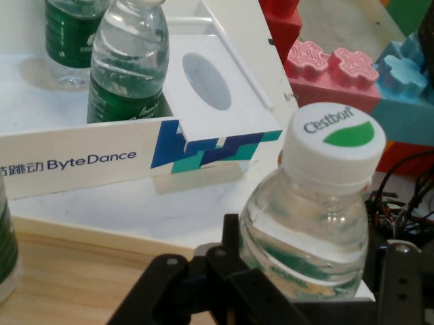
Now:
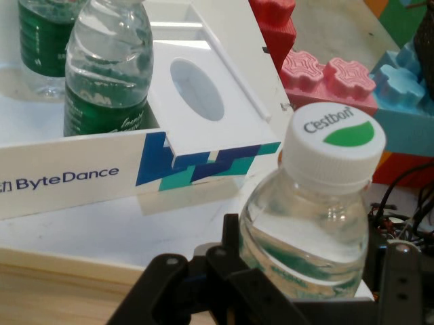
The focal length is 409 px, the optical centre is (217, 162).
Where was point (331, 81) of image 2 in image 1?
[336, 71]
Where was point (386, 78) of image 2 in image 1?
[390, 69]
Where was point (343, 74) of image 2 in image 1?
[347, 64]
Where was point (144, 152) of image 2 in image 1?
[159, 137]
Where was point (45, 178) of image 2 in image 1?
[72, 160]
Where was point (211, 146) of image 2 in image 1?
[219, 133]
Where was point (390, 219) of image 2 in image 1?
[388, 205]
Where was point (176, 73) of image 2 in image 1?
[187, 65]
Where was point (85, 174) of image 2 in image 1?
[107, 157]
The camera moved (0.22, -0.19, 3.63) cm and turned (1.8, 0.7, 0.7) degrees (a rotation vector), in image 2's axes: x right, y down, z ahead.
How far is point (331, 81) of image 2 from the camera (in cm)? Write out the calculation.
Same point in image 1: (336, 71)
Lens distortion: small
Without the rotation = (336, 71) rotated by (-1.8, -0.7, -0.7) degrees = (329, 83)
Disparity in x = 329 - 331 = -2 px, too small to triangulate
Depth by eye ≈ 103.8 cm
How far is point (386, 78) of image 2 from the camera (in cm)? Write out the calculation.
Same point in image 1: (390, 69)
Lens distortion: small
Without the rotation = (390, 69) rotated by (-1.8, -0.7, -0.7) degrees = (382, 81)
Disparity in x = 382 - 386 = -4 px, too small to triangulate
Depth by eye ≈ 107.4 cm
